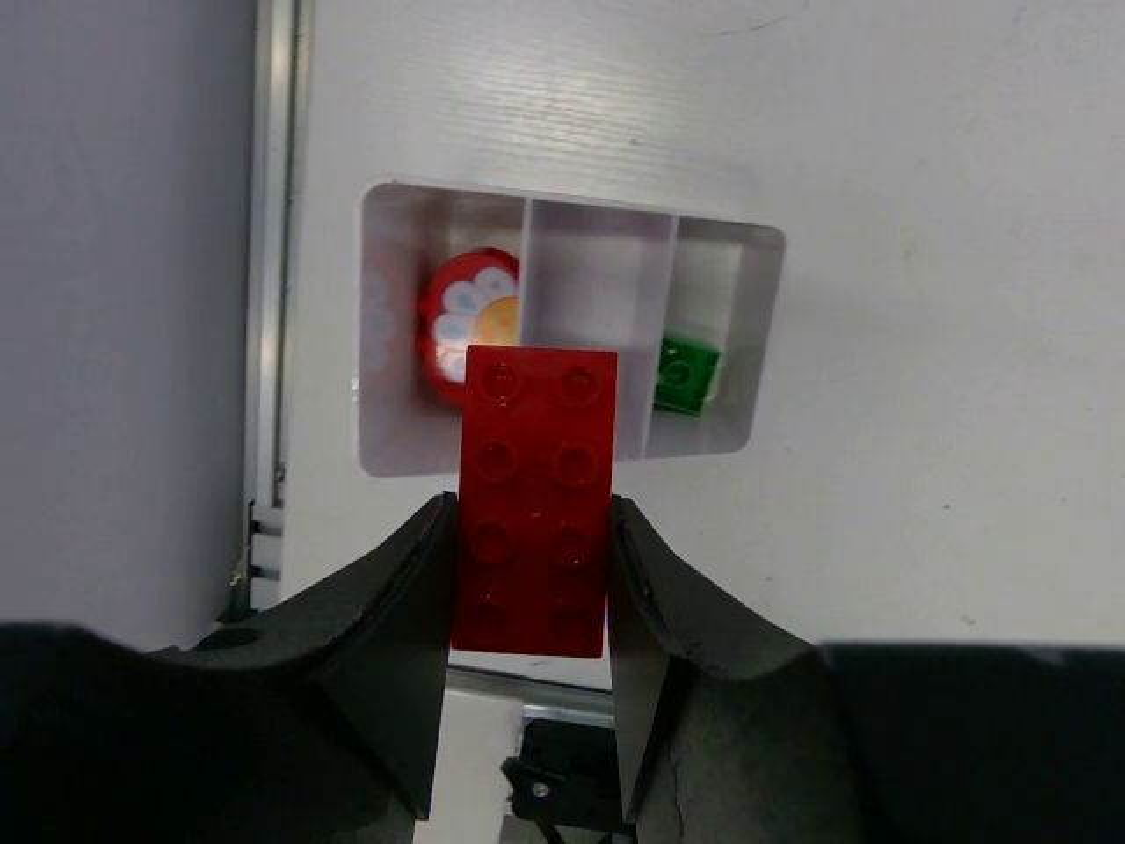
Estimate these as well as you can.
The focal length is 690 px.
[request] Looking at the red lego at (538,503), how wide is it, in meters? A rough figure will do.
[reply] That'd be about 0.03 meters.
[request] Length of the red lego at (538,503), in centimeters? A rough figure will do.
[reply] 6 centimeters, roughly.
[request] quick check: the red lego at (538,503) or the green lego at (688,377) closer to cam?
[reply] The red lego is closest.
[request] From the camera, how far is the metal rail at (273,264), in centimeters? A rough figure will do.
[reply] Maybe 35 centimeters.
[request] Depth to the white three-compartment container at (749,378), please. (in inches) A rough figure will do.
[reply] Roughly 11 inches from the viewpoint.
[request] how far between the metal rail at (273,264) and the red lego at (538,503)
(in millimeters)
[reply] 275 millimeters or so.
